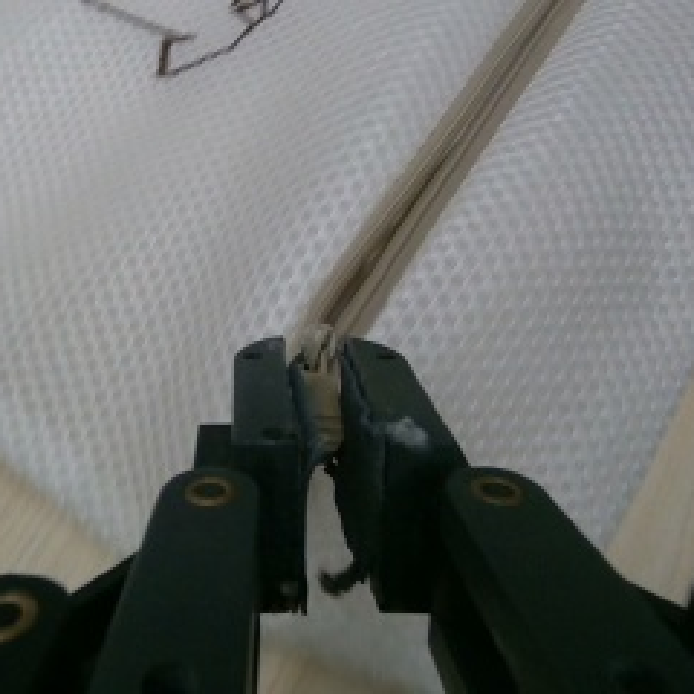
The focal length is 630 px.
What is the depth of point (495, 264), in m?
0.14
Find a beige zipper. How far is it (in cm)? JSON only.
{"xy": [362, 279], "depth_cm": 14.8}
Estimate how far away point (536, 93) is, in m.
0.17
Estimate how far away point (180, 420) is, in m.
0.14
